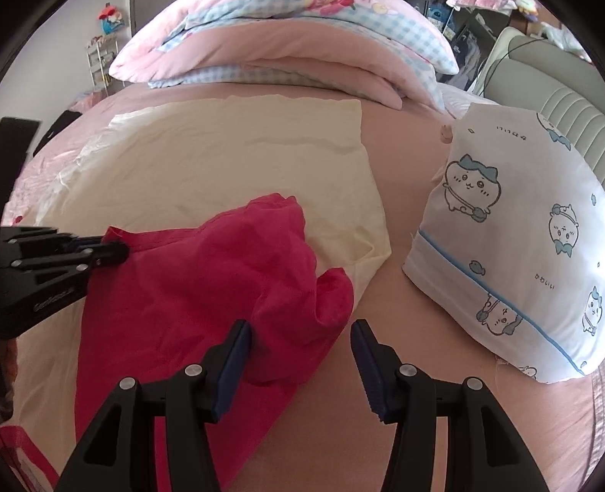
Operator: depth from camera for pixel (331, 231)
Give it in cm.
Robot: Maybe 18.5 cm.
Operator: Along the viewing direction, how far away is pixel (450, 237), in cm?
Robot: About 12.8 cm from the camera.
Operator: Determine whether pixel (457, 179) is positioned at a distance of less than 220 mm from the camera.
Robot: Yes
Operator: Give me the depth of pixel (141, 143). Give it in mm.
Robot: Estimated at 287 mm.
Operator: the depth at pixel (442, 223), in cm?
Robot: Roughly 13.1 cm.
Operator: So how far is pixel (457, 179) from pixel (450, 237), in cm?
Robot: The distance is about 3.7 cm.
